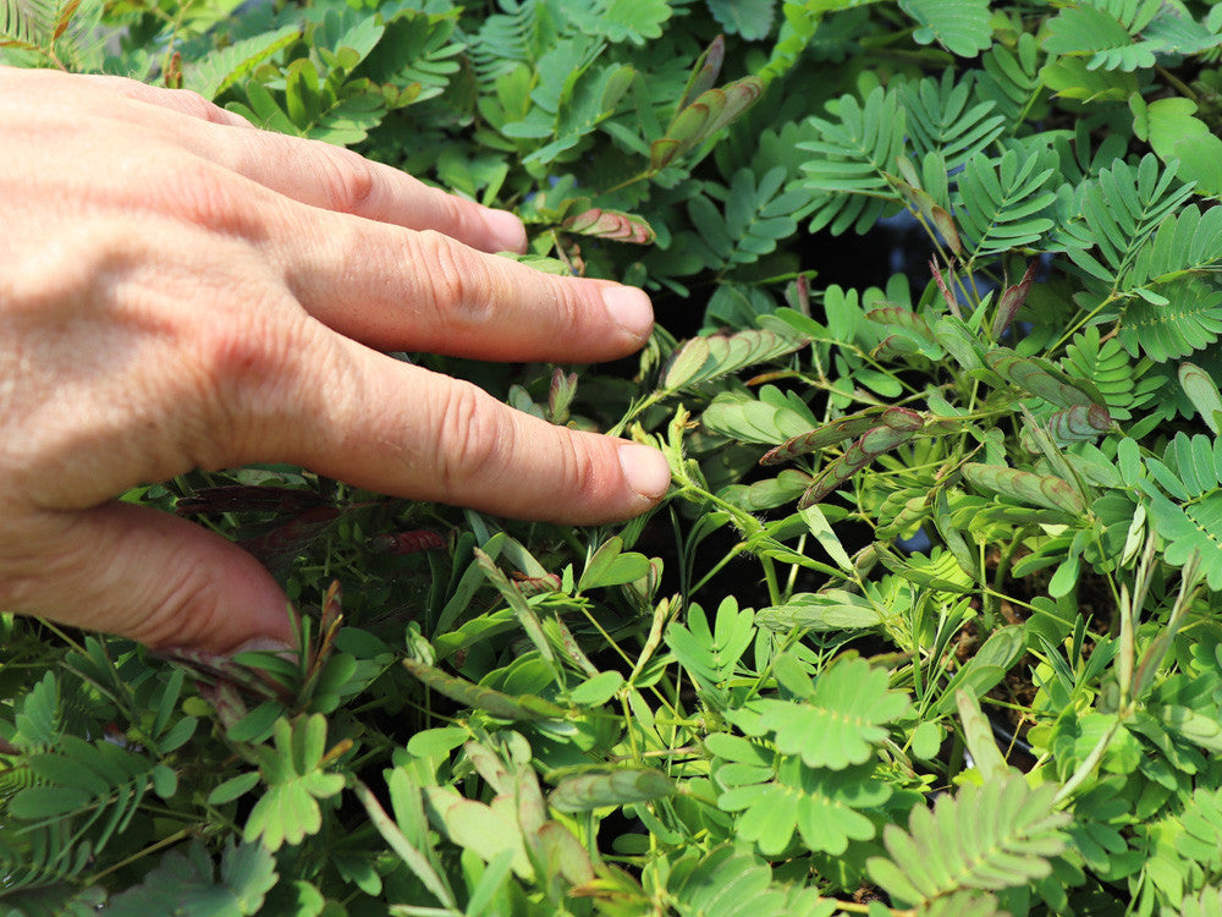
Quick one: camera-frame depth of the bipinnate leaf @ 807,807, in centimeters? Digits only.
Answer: 24.0
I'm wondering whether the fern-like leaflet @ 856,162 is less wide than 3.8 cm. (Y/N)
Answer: Y
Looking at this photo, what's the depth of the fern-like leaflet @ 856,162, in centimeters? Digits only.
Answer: 33.2
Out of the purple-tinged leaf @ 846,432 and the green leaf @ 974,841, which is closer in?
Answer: green leaf
